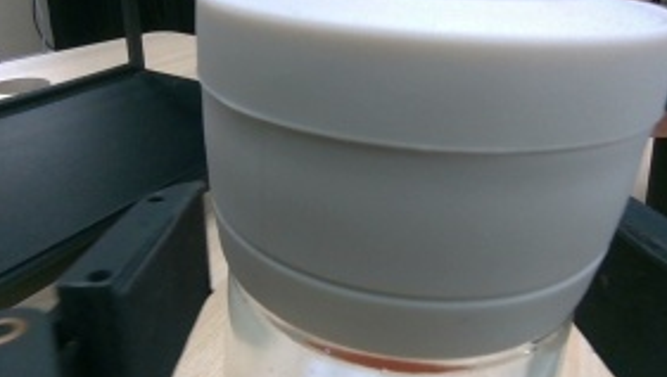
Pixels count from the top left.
- pixel x=77, y=321 camera depth: 7 centimetres
- sensor-to-pixel x=321, y=314 distance: 8 centimetres
- farther target (pixel x=138, y=110, pixel x=404, y=200): pixel x=138, y=110
- pixel x=404, y=200 to pixel x=138, y=110 dist: 38 centimetres
